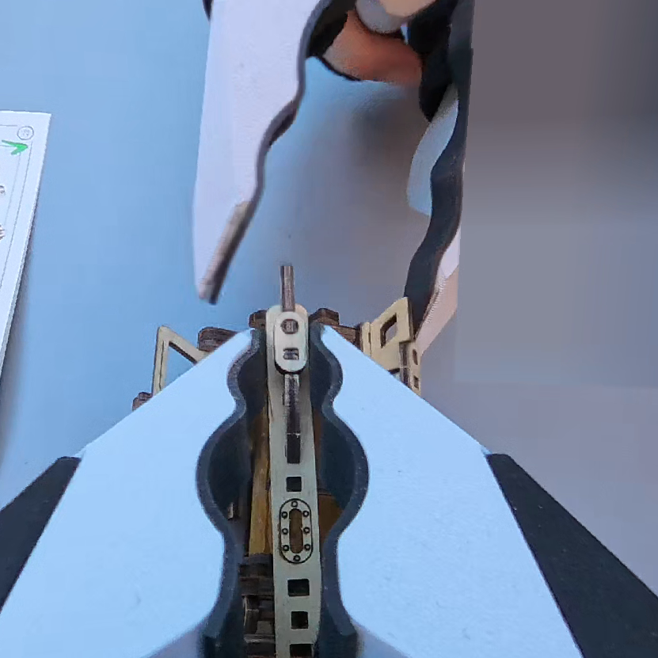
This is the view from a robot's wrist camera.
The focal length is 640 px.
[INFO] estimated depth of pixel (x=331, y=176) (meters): 0.260
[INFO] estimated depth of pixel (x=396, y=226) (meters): 0.254
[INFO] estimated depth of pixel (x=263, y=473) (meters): 0.131
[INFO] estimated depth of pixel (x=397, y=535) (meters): 0.080
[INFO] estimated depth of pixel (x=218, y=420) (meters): 0.101
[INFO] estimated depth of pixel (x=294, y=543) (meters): 0.120
